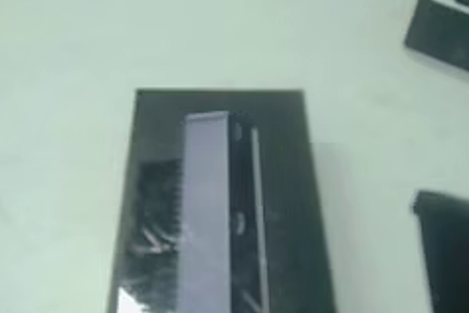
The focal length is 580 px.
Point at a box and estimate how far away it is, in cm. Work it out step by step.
Position in the image: (220, 262)
Opposite edges: (117, 244), (324, 247)
Span in the image = sqrt((324 - 117)^2 + (247 - 244)^2) = 207 px
True span: about 5.2 cm
Depth = focal length * true span / span in the image = 580 * 5.2 / 207 = 14.6 cm
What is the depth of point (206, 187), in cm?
15.8
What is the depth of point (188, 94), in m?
0.18
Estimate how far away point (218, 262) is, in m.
0.14
